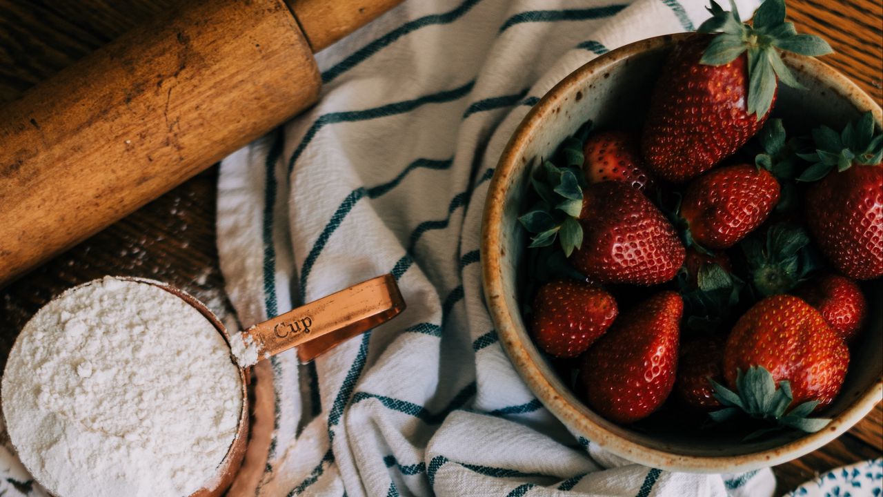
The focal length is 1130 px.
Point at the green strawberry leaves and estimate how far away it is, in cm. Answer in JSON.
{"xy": [559, 197], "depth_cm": 36.0}
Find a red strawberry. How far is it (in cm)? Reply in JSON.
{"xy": [635, 361], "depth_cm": 35.0}
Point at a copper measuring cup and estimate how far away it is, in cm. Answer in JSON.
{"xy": [300, 335], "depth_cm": 37.9}
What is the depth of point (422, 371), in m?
0.41
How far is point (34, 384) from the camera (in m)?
0.38
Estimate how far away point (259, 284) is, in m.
0.42
